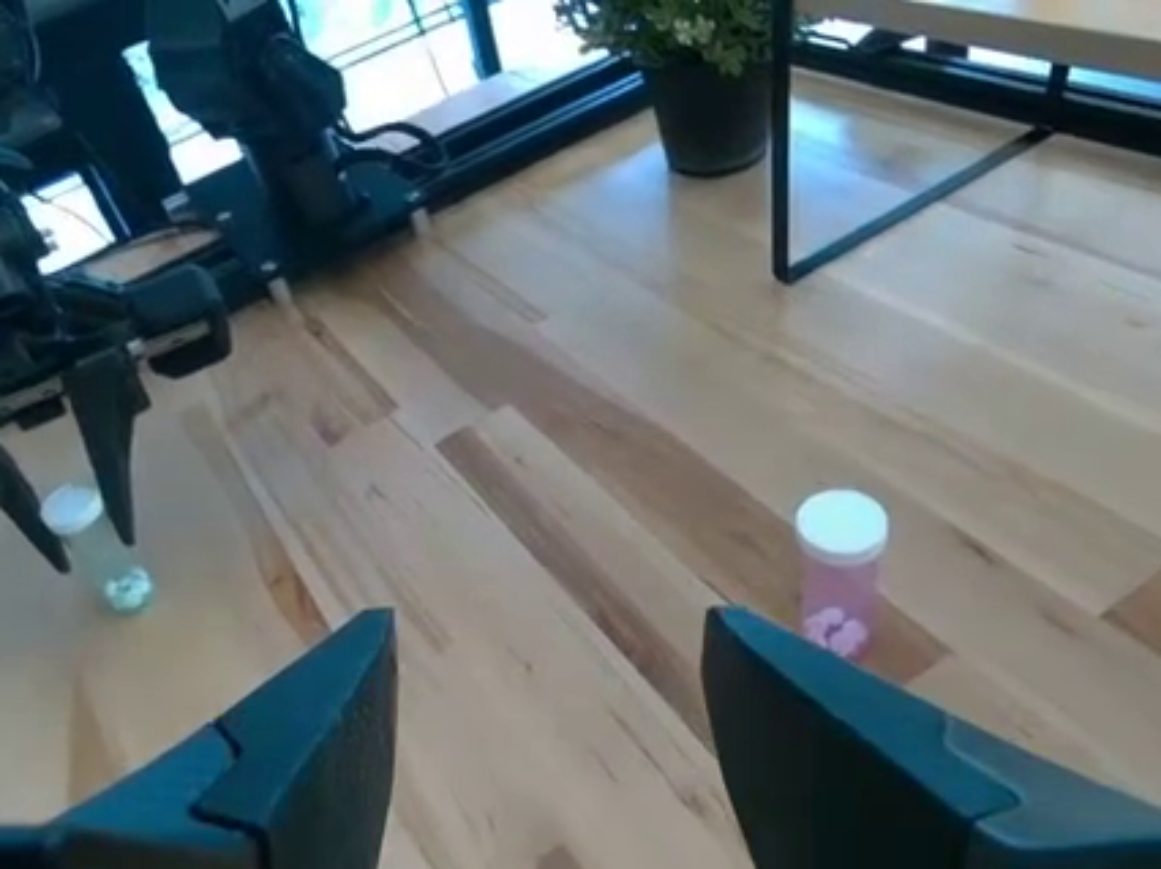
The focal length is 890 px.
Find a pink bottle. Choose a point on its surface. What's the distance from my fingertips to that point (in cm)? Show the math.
Where the fingertips would meet: at (566, 642), depth ~ 10.9 cm
Pink bottle: at (840, 518), depth ~ 27.1 cm
Ahead = object depth - fingertip depth = 27.1 - 10.9 = 16.2 cm
Right of the fingertips ~ 10.0 cm
Down from the fingertips ~ -1.0 cm
Total distance = sqrt(ahead**2 + right**2 + down**2) = sqrt(16.2**2 + 10.0**2 + (-1.0)**2) = 19.1 cm
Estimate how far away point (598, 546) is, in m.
0.368
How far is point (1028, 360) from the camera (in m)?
0.385
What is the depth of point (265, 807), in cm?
6.1
